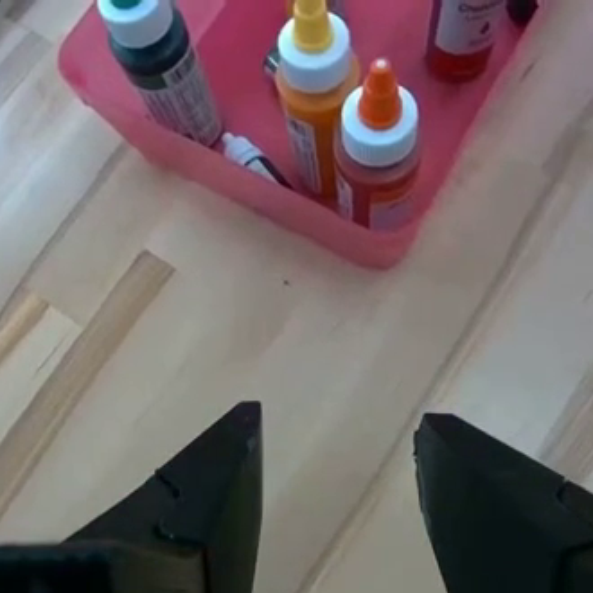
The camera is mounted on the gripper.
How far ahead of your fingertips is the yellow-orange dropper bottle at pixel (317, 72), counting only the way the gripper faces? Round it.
14 centimeters in the pointing direction.
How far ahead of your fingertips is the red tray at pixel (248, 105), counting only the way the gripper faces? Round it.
25 centimeters in the pointing direction.
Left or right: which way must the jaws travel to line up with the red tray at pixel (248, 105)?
It's left for the red tray at pixel (248, 105).
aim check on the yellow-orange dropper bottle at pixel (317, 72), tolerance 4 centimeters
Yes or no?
No.
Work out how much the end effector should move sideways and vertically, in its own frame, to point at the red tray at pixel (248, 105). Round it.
You'd move 4 centimeters left and 6 centimeters up.
